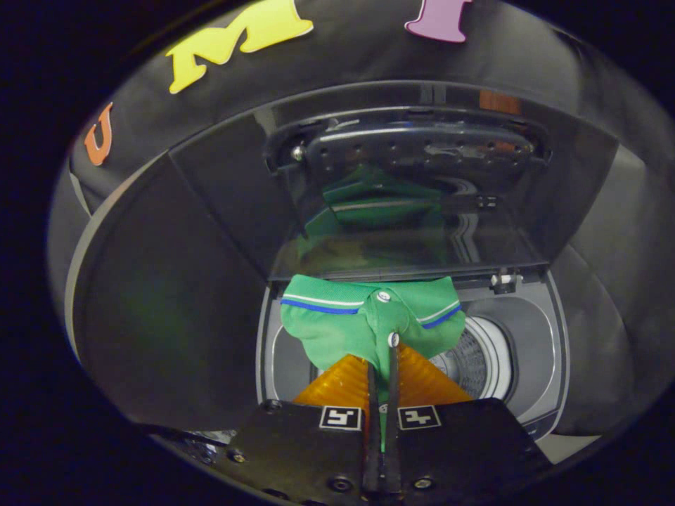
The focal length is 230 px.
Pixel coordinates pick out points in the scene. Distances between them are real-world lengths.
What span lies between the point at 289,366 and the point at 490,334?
0.25 m

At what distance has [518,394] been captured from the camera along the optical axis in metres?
0.14

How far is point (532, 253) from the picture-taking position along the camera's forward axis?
18.0 cm

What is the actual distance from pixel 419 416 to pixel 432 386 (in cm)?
2.9

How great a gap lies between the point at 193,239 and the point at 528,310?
0.40 m

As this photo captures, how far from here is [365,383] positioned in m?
0.09

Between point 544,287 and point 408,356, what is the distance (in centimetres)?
21.8

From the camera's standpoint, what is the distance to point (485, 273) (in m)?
0.21

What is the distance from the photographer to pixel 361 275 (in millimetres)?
233

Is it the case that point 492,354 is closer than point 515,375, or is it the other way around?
point 515,375

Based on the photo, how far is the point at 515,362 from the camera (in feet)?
0.60

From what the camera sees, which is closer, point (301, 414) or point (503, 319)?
point (301, 414)

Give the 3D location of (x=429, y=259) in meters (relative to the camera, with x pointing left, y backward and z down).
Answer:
(-0.091, -0.212, 0.008)

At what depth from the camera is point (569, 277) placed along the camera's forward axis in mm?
359

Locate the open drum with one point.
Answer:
(484,361)

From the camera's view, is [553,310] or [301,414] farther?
[553,310]

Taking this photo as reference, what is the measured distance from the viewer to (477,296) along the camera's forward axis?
0.21 meters

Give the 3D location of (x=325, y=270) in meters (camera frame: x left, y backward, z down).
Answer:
(0.014, -0.251, 0.023)
